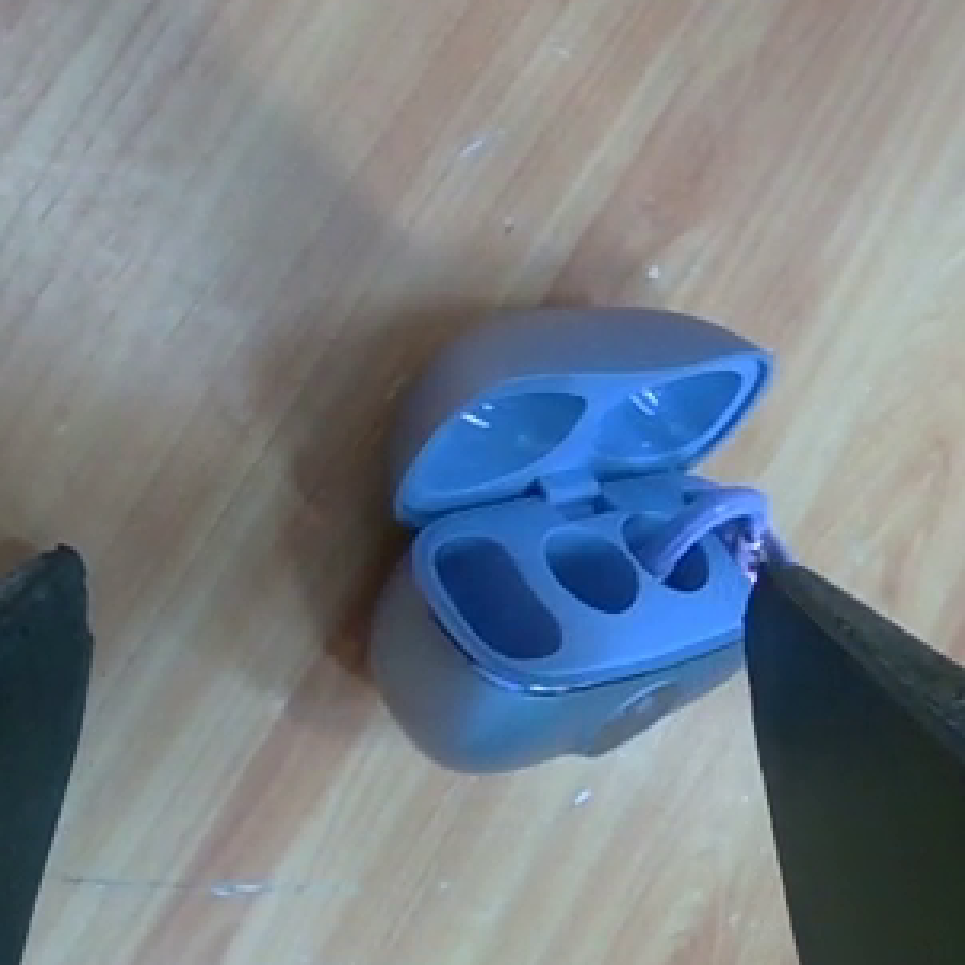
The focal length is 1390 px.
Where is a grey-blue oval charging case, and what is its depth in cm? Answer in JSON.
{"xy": [567, 413], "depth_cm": 16.9}
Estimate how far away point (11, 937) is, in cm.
12.3
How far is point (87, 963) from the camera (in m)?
0.165
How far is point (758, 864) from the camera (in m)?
0.254
